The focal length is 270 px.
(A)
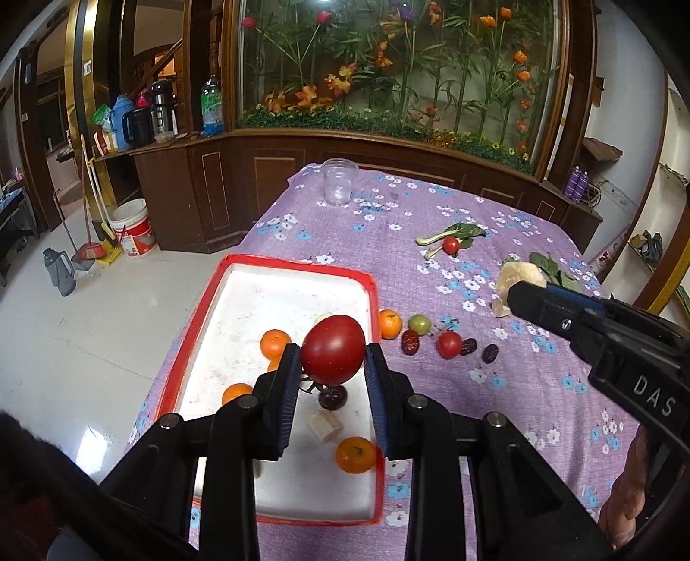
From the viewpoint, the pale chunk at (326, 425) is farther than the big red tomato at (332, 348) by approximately 4.0 inches.
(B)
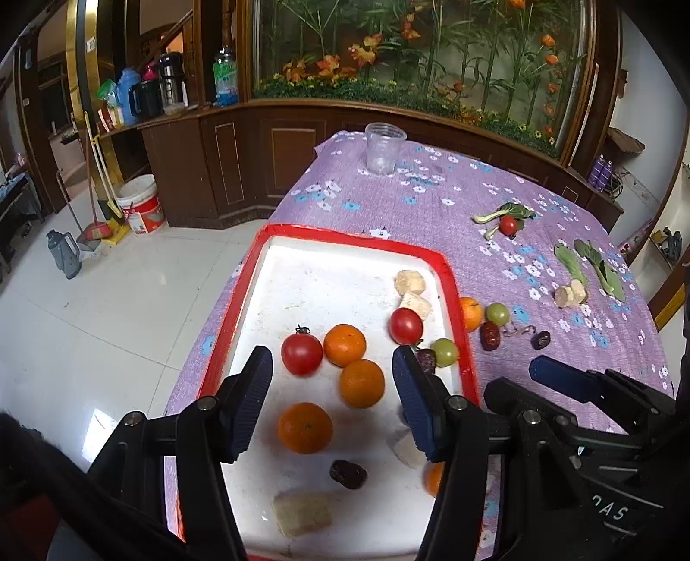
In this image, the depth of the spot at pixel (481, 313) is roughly 9.3 inches.
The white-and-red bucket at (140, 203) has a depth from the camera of 50.9 inches.
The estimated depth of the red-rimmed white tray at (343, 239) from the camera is 11.1 inches.
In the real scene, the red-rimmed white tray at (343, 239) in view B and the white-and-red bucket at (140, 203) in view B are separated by 64.4 inches, point to point.
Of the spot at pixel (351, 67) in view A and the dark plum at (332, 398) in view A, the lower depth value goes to the dark plum at (332, 398) in view A.
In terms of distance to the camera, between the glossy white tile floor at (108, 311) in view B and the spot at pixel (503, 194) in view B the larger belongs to the glossy white tile floor at (108, 311) in view B.
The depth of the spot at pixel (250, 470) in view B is 5.8 inches.
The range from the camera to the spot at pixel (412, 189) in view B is 17.2 inches.
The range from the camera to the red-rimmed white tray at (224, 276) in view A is 13.4 inches.
